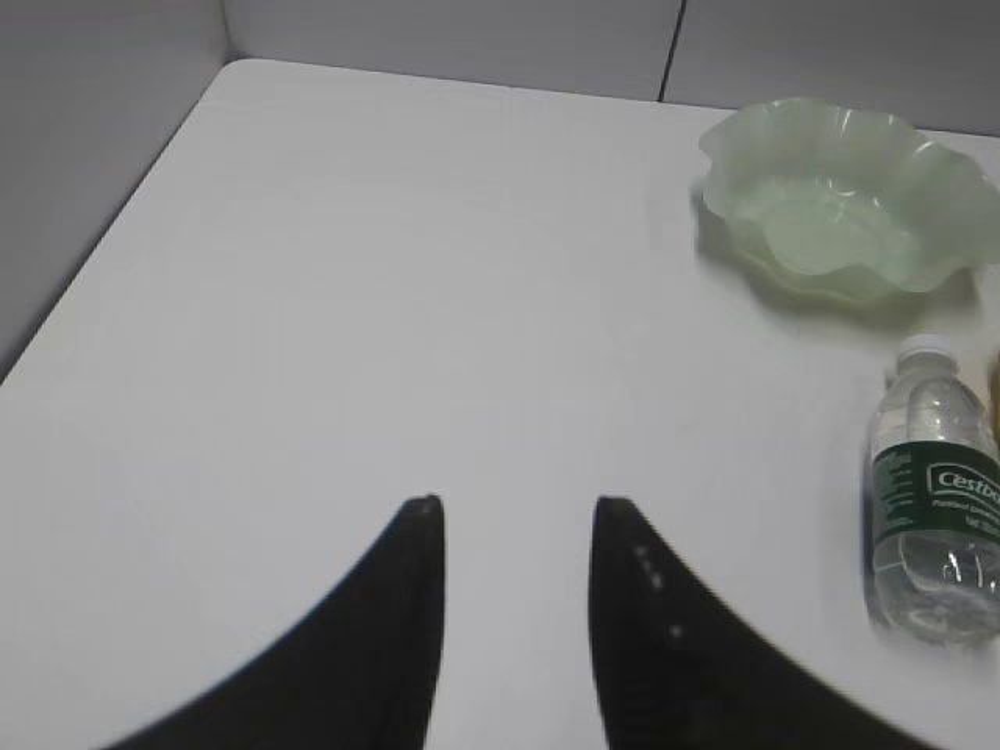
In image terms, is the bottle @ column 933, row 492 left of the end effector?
no
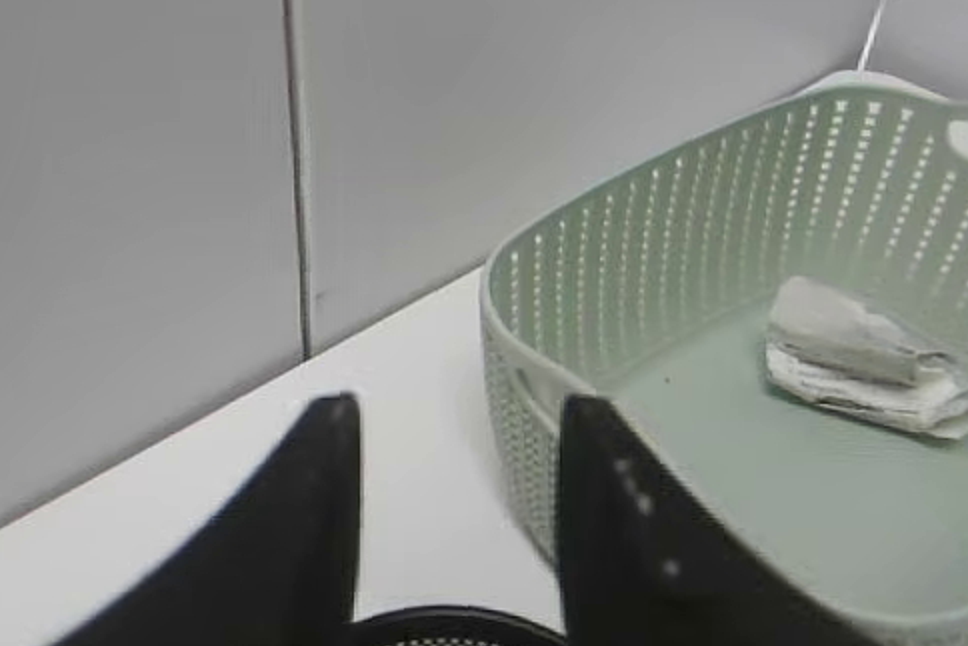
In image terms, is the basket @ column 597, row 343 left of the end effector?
no
